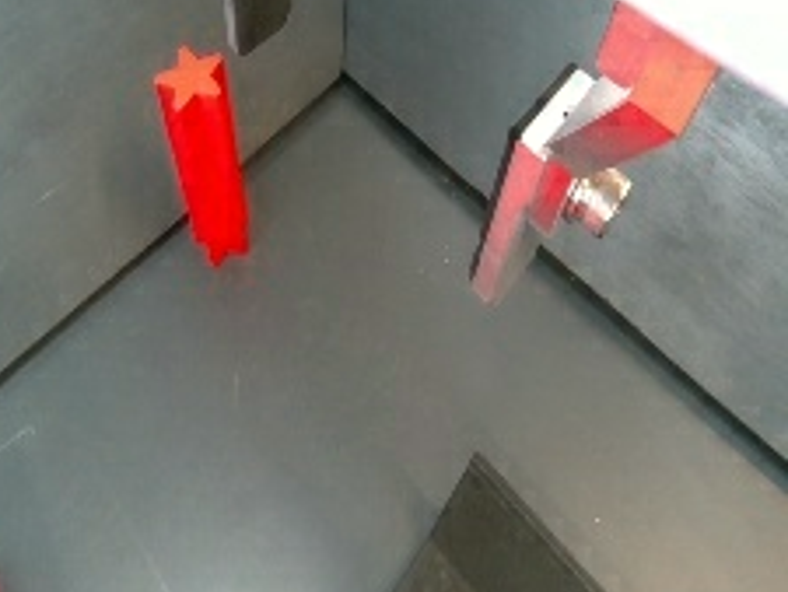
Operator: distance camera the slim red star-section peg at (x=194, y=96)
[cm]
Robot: 26.8
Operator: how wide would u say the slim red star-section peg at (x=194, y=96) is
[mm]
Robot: 31
